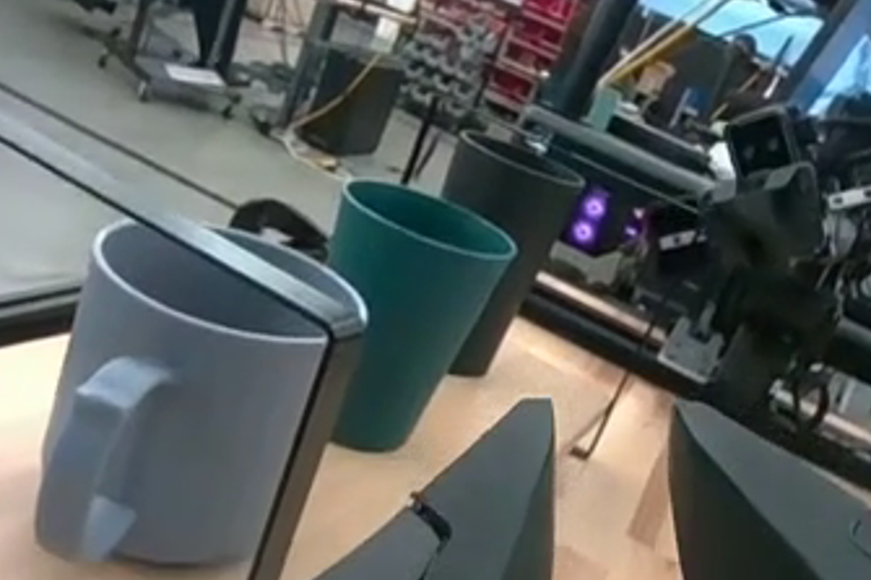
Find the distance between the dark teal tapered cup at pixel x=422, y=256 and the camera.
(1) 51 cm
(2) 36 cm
2
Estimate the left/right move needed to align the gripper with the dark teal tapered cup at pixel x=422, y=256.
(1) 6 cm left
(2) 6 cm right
1
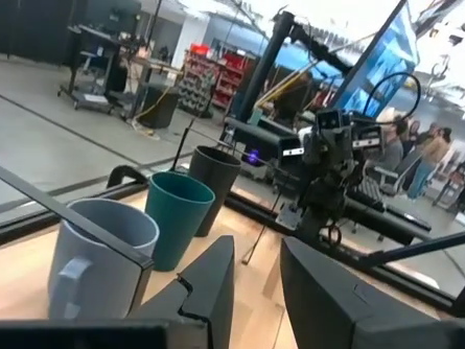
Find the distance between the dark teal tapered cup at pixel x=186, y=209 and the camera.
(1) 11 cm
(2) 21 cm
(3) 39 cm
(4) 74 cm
3
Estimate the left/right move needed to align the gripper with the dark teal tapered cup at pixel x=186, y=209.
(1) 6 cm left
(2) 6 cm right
1
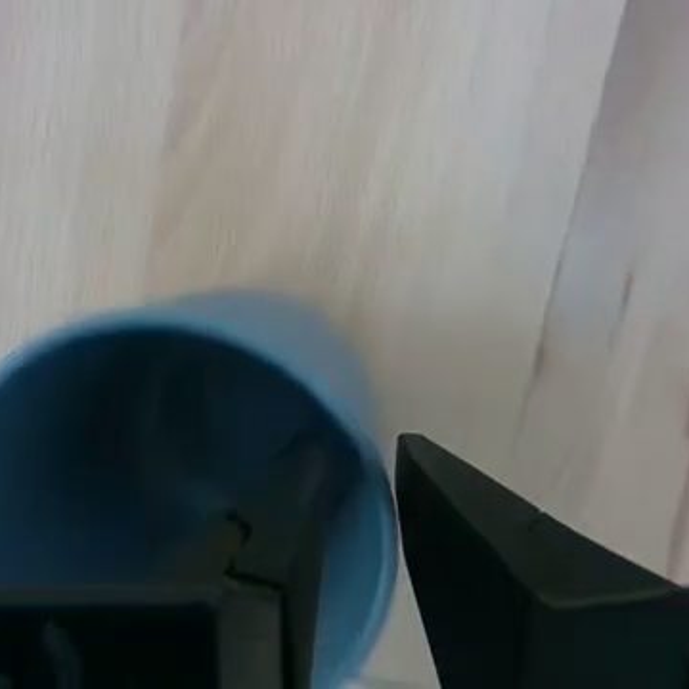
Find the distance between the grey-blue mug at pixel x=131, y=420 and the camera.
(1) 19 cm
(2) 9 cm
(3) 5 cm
1
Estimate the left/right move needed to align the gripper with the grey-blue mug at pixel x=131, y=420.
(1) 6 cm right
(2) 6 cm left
2
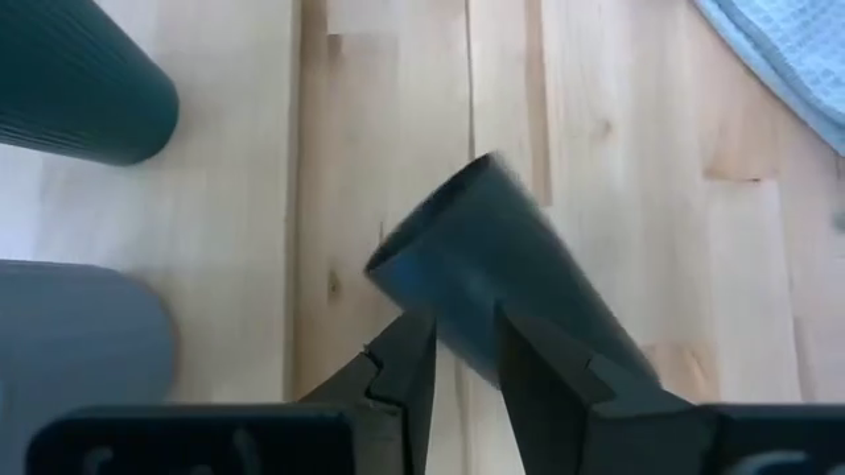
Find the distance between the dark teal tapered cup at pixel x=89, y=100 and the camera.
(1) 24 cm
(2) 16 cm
2
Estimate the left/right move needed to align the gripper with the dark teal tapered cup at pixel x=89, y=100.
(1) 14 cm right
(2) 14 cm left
2
